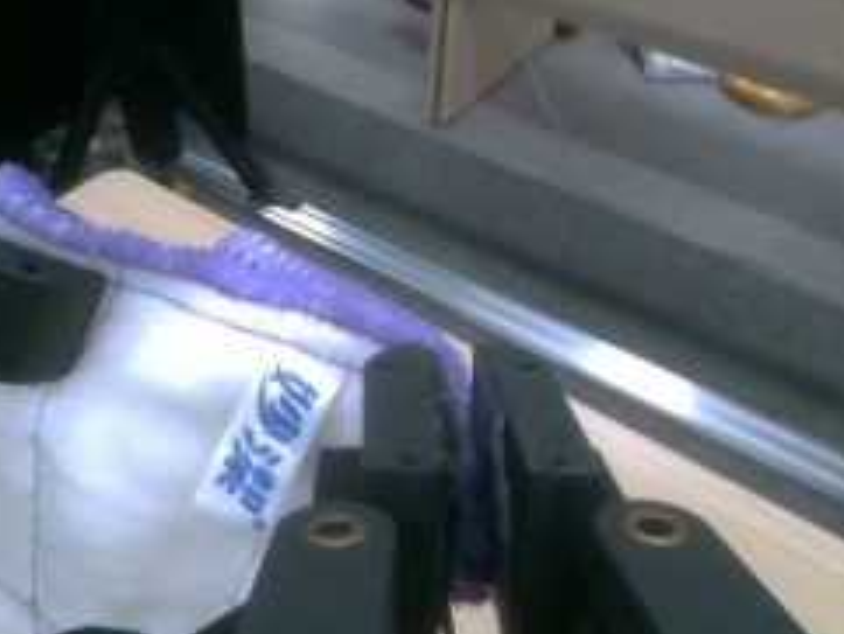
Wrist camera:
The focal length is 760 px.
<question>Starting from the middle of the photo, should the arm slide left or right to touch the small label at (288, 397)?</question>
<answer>left</answer>
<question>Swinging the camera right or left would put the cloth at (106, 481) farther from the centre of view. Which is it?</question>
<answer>right</answer>
